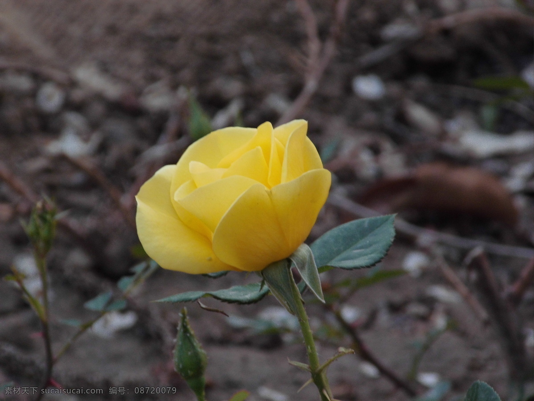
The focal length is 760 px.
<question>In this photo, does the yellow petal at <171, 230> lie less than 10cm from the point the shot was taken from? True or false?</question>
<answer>False.</answer>
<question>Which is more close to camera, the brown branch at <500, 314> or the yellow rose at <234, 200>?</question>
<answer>yellow rose</answer>
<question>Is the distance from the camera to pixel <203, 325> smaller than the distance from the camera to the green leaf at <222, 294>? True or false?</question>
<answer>False.</answer>
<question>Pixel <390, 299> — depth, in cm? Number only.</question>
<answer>66</answer>
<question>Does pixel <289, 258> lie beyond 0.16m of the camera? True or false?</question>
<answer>True.</answer>
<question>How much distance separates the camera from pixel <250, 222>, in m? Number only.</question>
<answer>0.27</answer>
